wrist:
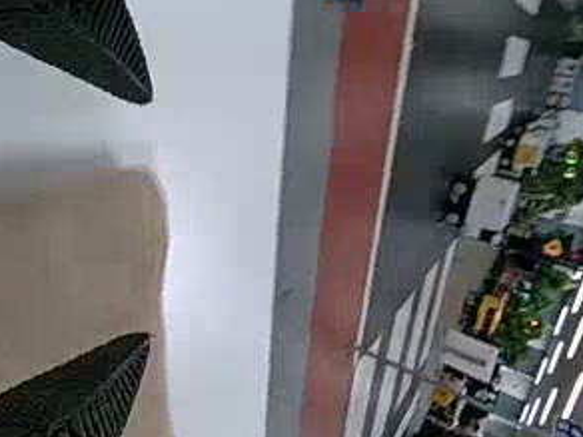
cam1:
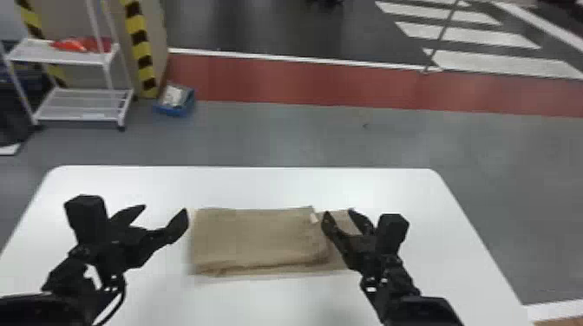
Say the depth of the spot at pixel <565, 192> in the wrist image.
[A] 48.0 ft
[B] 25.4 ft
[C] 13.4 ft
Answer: B
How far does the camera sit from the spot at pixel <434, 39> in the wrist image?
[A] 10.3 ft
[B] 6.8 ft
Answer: A
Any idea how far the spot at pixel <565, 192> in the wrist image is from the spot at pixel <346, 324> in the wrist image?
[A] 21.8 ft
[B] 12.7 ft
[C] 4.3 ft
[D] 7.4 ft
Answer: A
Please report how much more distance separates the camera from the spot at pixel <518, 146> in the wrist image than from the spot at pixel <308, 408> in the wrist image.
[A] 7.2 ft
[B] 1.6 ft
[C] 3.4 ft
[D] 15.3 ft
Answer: D
